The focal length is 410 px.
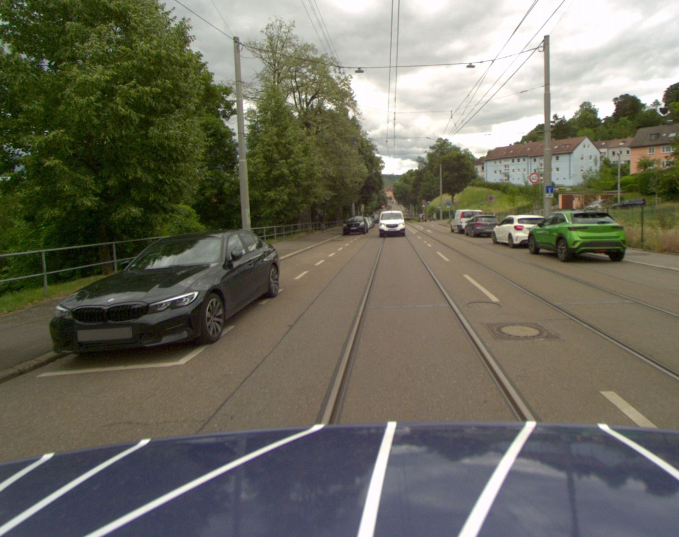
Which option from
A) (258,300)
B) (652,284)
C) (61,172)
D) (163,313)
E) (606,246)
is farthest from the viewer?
(606,246)

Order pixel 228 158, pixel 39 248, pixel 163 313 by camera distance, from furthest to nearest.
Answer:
pixel 228 158 > pixel 39 248 > pixel 163 313

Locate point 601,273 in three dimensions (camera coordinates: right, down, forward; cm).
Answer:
(689, 17, 1004)

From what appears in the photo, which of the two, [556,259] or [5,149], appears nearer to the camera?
[5,149]

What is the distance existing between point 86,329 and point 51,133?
6974mm

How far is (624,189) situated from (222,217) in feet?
235

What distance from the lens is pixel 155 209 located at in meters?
11.1

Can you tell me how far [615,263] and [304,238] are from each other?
21.2m

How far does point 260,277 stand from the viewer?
308 inches

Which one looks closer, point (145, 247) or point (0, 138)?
point (0, 138)

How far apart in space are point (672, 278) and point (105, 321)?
11.1 m

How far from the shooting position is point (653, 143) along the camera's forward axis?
69.3 meters

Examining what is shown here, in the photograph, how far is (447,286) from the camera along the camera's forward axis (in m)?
9.18

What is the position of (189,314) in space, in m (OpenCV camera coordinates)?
(-1.76, 0.53, 5.40)

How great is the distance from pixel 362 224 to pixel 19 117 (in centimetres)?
2715

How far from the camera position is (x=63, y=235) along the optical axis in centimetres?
1131

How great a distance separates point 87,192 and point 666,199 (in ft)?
231

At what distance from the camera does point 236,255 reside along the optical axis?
848 centimetres

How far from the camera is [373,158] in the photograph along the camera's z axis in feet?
201

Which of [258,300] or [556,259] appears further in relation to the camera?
[556,259]

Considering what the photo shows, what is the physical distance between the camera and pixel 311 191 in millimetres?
26711

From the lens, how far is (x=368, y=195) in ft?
205

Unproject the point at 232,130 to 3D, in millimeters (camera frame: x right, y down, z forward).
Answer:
(-5792, -7714, 23144)
